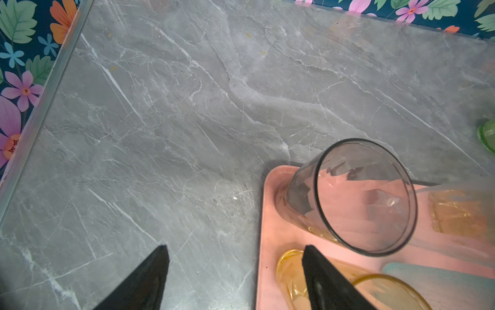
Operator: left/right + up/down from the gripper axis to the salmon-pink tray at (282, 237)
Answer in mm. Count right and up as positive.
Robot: (67, -123)
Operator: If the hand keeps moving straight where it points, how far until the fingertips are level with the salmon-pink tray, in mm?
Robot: 114
